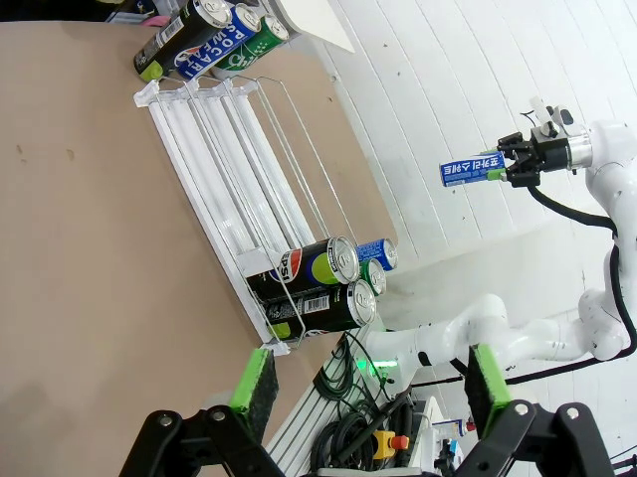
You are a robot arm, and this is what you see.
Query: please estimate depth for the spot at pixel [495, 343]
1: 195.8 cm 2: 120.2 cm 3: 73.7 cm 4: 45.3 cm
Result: 3: 73.7 cm
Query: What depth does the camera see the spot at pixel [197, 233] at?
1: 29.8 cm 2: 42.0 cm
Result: 2: 42.0 cm
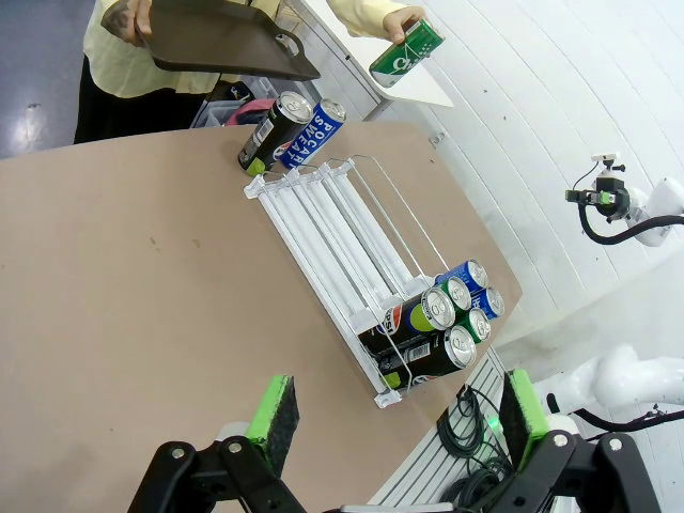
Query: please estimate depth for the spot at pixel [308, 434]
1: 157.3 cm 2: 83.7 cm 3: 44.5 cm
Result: 3: 44.5 cm
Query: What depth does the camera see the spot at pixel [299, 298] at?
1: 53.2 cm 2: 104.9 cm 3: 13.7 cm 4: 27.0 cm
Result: 1: 53.2 cm
